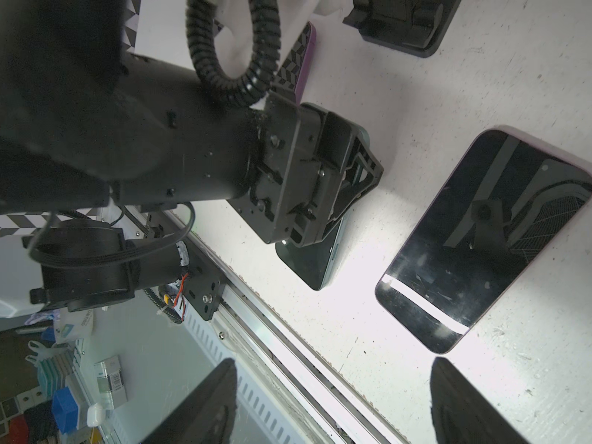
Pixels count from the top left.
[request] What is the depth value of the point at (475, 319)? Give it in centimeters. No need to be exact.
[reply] 16 centimeters.
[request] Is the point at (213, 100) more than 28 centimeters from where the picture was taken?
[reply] No.
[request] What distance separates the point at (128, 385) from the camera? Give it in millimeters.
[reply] 525 millimeters.
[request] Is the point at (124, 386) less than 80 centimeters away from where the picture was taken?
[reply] Yes.
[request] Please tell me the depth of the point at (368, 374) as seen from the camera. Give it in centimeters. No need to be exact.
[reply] 22 centimeters.
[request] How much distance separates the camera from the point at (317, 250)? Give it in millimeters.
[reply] 234 millimeters.
